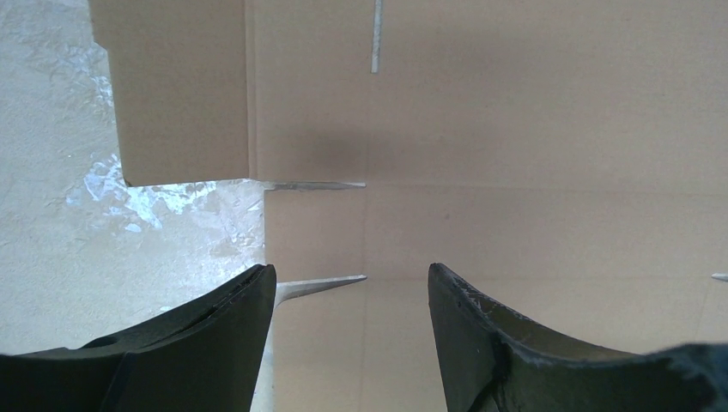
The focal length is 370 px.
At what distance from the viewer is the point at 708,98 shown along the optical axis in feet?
0.743

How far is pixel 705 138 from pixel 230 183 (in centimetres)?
29.6

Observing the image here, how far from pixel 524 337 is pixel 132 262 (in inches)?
8.53

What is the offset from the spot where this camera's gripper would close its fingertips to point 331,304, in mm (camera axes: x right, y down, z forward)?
(-16, 35, 85)

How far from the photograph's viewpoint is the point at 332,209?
21.7cm

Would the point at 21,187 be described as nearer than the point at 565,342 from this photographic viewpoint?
No

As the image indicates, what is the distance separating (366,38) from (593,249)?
199 mm

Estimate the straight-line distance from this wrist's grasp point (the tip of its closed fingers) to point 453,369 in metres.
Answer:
0.057

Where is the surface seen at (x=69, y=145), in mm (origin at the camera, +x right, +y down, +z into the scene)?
(-157, -34, 191)

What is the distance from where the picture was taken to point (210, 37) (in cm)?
18.5

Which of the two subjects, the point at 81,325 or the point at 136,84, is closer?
the point at 136,84

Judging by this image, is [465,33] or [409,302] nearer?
[465,33]

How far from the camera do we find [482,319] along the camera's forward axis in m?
0.088

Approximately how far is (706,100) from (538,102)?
0.366 ft

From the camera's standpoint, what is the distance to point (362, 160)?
0.211 meters

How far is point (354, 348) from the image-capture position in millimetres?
244

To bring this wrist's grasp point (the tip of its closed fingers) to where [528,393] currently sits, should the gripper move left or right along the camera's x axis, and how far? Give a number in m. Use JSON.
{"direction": "right", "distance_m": 0.033}

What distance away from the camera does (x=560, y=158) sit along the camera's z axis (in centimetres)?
22.5

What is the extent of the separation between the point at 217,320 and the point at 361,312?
0.156m

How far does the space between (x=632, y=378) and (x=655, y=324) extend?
0.984ft

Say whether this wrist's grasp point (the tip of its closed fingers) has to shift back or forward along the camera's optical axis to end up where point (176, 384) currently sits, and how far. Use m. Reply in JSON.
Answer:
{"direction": "back", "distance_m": 0.077}

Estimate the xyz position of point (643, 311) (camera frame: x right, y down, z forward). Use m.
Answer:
(0.199, 0.074, 0.265)

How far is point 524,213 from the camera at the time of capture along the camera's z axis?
23.2 cm

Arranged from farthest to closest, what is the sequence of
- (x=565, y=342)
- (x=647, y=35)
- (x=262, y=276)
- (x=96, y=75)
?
(x=647, y=35)
(x=96, y=75)
(x=262, y=276)
(x=565, y=342)

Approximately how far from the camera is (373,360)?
0.814 feet

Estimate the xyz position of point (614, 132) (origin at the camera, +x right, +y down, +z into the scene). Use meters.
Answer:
(0.151, -0.047, 0.225)

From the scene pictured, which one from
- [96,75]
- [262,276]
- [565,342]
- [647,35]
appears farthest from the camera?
[647,35]
